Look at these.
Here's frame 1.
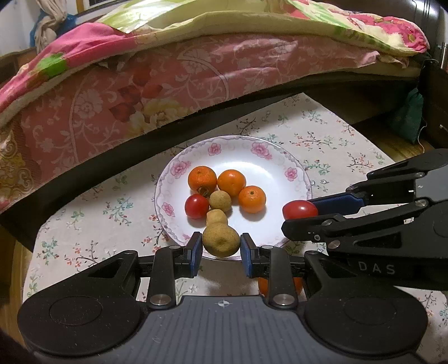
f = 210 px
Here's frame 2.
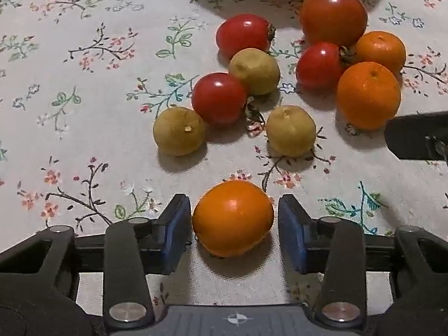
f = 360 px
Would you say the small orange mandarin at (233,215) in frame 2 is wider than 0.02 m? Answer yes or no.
Yes.

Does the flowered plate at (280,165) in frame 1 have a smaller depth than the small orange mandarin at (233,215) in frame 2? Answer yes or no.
No.

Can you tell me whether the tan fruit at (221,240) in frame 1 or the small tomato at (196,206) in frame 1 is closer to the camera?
The tan fruit.

